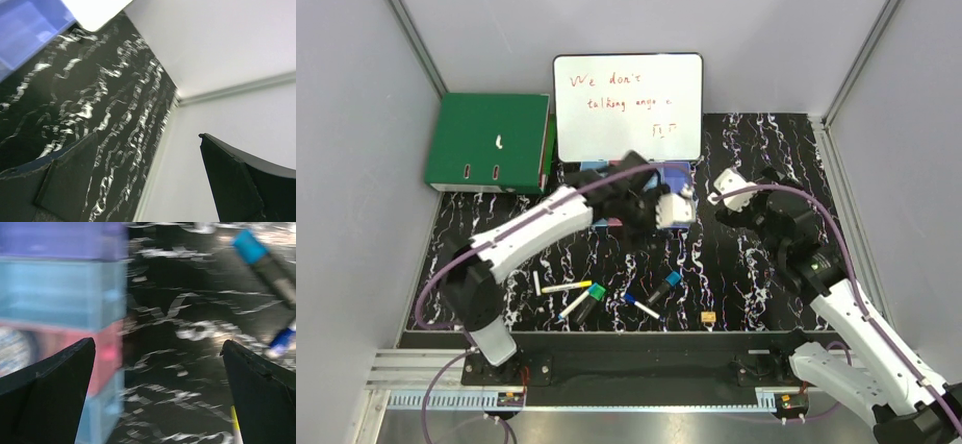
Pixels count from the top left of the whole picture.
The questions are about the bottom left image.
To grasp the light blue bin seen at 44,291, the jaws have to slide left.
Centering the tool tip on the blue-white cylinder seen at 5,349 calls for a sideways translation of 19 cm left.
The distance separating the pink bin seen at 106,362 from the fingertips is 17 cm.
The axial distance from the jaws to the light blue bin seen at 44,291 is 17 cm.
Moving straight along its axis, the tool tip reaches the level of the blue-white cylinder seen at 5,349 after 8 cm.
